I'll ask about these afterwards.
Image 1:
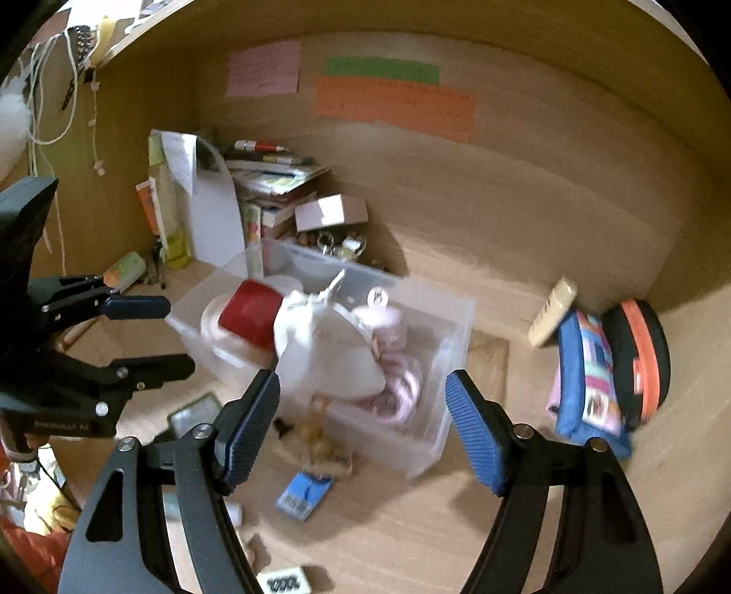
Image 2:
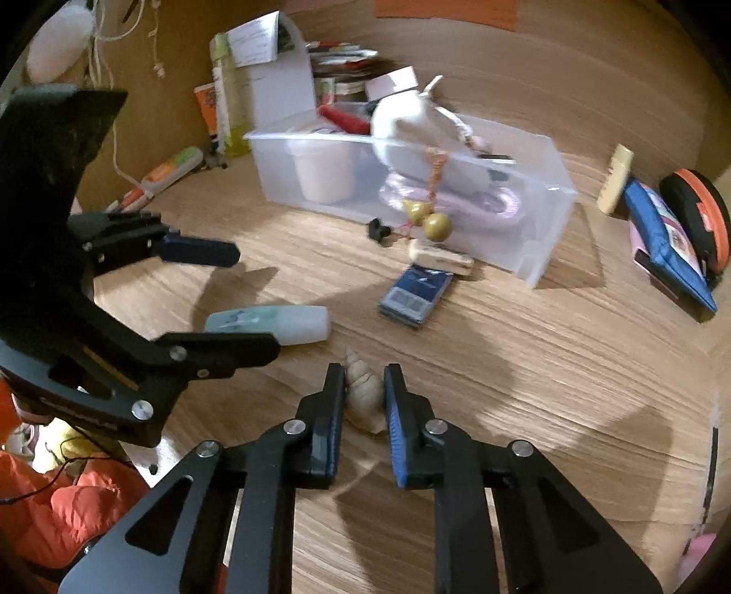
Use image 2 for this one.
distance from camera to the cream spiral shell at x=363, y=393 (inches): 4.2
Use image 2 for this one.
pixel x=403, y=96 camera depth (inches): 6.2
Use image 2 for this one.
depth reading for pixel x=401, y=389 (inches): 3.8
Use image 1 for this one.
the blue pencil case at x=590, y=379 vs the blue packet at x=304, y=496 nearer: blue packet
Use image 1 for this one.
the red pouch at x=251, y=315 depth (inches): 8.7
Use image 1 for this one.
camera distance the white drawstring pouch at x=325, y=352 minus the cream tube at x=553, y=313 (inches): -3.9
